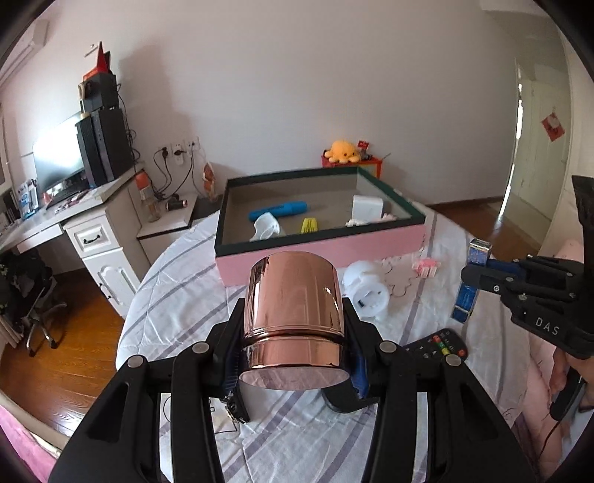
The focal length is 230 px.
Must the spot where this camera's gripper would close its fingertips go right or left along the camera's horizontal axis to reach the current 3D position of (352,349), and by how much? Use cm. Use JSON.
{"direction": "right", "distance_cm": 2.3}

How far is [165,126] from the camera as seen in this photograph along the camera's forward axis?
103.3 cm

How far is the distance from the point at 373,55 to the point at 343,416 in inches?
66.97

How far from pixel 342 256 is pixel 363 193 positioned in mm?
234

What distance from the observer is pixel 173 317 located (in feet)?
0.746

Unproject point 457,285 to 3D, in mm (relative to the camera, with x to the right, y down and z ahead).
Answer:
(214, 52, 236)

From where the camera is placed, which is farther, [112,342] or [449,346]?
[112,342]

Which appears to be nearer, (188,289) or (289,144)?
(188,289)

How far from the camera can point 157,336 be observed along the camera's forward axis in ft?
0.673

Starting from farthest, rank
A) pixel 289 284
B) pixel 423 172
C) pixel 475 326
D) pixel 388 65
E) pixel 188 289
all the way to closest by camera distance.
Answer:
pixel 423 172, pixel 388 65, pixel 188 289, pixel 475 326, pixel 289 284

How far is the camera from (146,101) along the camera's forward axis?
911 millimetres

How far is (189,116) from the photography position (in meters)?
1.044

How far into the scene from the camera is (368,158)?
4.256ft

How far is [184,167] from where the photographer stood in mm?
1187

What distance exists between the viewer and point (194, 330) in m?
0.215

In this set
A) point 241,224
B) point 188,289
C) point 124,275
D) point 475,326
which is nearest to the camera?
point 475,326

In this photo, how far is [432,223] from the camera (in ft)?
1.179

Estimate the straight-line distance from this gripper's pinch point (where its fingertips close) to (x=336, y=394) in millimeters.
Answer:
89

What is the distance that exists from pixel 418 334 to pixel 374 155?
150.6 cm

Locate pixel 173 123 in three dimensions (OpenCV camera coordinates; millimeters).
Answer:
(-665, -682, 1039)

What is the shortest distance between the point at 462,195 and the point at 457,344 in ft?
7.983

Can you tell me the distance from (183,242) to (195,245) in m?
0.029

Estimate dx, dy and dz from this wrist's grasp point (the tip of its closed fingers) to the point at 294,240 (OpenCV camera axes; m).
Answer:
(0.004, -0.039, 0.126)

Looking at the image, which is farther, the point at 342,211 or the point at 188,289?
the point at 342,211

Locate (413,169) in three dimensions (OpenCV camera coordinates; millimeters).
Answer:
(977, -603, 1575)

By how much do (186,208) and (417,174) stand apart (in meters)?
1.710

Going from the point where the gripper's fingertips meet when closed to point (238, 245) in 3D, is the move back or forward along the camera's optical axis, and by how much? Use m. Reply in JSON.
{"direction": "forward", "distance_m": 0.118}
